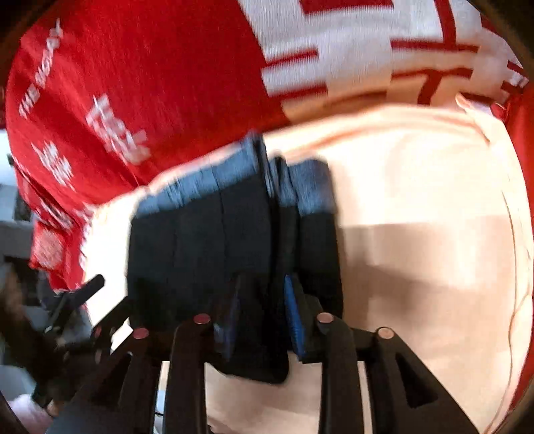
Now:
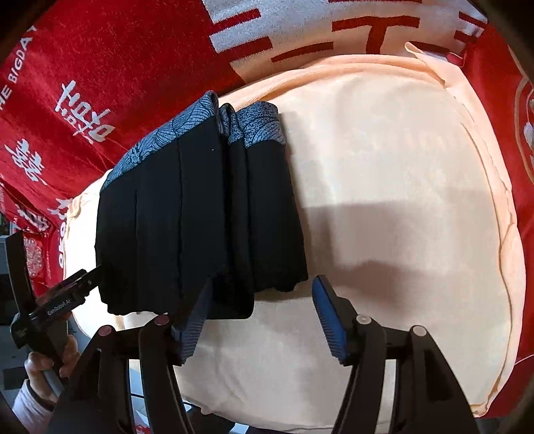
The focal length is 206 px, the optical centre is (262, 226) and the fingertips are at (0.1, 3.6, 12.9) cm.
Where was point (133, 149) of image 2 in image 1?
[172, 183]
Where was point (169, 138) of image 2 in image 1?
[211, 188]
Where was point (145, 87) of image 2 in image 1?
[185, 116]
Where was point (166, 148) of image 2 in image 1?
[208, 198]
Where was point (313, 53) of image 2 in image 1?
[365, 98]
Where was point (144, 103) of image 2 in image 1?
[183, 132]
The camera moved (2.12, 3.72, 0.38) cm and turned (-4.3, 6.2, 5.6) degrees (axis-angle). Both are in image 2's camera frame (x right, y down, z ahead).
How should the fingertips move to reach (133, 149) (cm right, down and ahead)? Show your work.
Match in image 1: (172, 183)
Lens distortion: too large to triangulate
Estimated depth ≈ 20.0 cm
Right of the camera ≈ -15.6 cm
Down from the camera ≈ -9.3 cm
Offset = (right, down, depth) - fingertips = (-15.6, -9.3, 20.0) - (0.1, 3.6, 12.9) = (-15.7, -12.9, 7.1) cm
Would closing now pinch that exact spot? no
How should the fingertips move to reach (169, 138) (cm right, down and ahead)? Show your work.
Match in image 1: (211, 188)
Lens distortion: too large to triangulate
Estimated depth ≈ 17.2 cm
Right of the camera ≈ -9.1 cm
Down from the camera ≈ -8.6 cm
Offset = (right, down, depth) - fingertips = (-9.1, -8.6, 17.2) - (0.1, 3.6, 12.9) = (-9.2, -12.2, 4.3) cm
Would closing now pinch that exact spot? no
